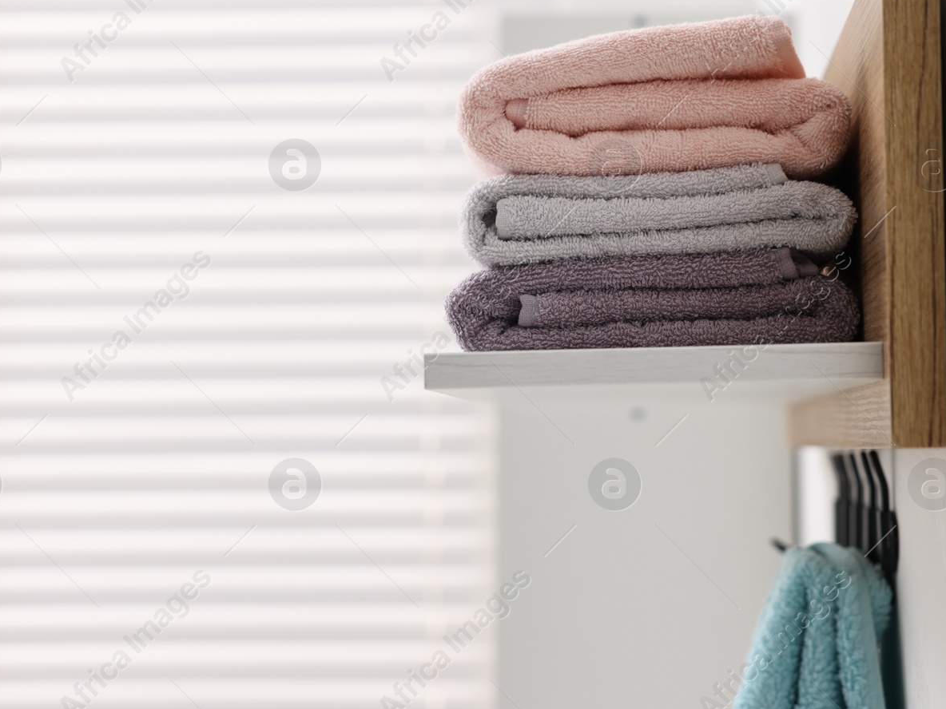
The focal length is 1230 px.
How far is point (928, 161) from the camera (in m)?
0.517
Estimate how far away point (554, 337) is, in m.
0.581
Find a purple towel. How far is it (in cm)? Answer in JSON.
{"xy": [653, 302], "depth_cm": 57.8}
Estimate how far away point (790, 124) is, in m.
0.587
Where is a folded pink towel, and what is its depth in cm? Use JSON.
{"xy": [655, 104], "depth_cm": 58.8}
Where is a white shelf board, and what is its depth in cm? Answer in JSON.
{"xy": [659, 370], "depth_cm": 54.9}
